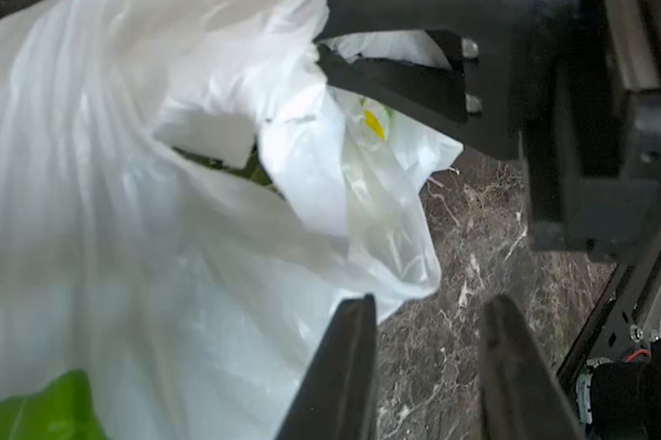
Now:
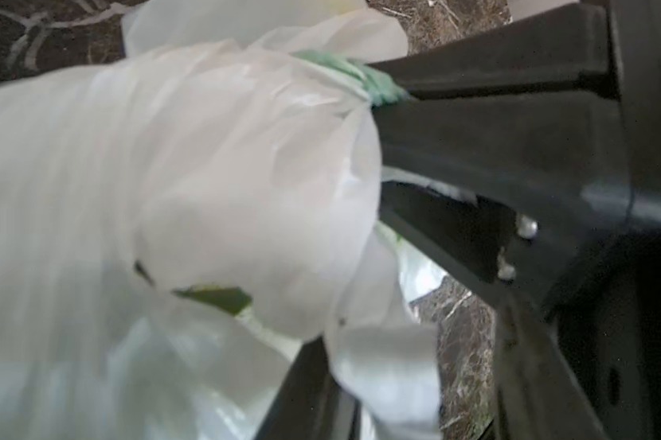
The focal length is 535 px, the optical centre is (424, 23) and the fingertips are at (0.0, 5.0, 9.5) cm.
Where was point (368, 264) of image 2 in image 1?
[298, 78]
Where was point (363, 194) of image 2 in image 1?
[294, 31]
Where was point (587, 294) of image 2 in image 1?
[544, 104]
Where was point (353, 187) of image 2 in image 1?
[284, 27]
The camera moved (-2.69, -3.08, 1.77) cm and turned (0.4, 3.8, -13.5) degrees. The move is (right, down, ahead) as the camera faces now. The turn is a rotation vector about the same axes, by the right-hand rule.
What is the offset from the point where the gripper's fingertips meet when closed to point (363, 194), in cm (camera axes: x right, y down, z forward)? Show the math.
In image 1: (294, 31)
Lens distortion: small
Corrected for the turn = (294, 31) rotated by (-0.4, -3.8, 13.5) degrees = (257, 0)
Parallax in y = 0 − 194 = -194 px
Pixels from centre = 0 − 23 = -23 px
Depth = (focal length × move down − pixels from centre × move ahead) ÷ parallax = (535 × (-3.08) − (-23) × 1.77) ÷ (-194) = (-1647.8 − (-40.71)) ÷ (-194) = -1607.09 ÷ (-194) = 8.3 cm
Right of the camera ≈ -1.0 cm
Down from the camera ≈ 2.5 cm
Offset = (right, down, depth) − fingertips = (-1.0, 2.5, 8.3) − (0.0, 5.0, 9.5) = (-1.0, -2.5, -1.2) cm
Would closing now pinch that exact spot? no
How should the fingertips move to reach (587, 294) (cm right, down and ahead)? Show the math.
In image 1: (544, 104)
Lens distortion: small
Corrected for the turn = (544, 104) rotated by (-0.4, -3.8, 13.5) degrees = (485, 128)
Parallax in y = 128 − 294 = -166 px
Pixels from centre = 128 − 23 = 105 px
Depth = (focal length × move down − pixels from centre × move ahead) ÷ parallax = (535 × (-3.08) − 105 × 1.77) ÷ (-166) = (-1647.8 − 185.85) ÷ (-166) = -1833.65 ÷ (-166) = 11.0 cm
Right of the camera ≈ 3.4 cm
Down from the camera ≈ 5.3 cm
Offset = (right, down, depth) − fingertips = (3.4, 5.3, 11.0) − (0.0, 5.0, 9.5) = (3.4, 0.3, 1.5) cm
Would closing now pinch that exact spot? maybe
